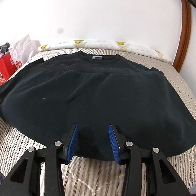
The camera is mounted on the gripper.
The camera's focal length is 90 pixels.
Q1. Depth to the spot at column 71, row 40, please. Answer in centimetres.
A1. 51.2

Q2. Depth to the black sweatshirt seen at column 91, row 96, please. Answer in centimetres.
A2. 18.2

Q3. Depth to the spot at column 148, row 110, please. Answer in centimetres.
A3. 16.2

Q4. Depth to the spot at column 71, row 164, please. Answer in centimetres.
A4. 11.0

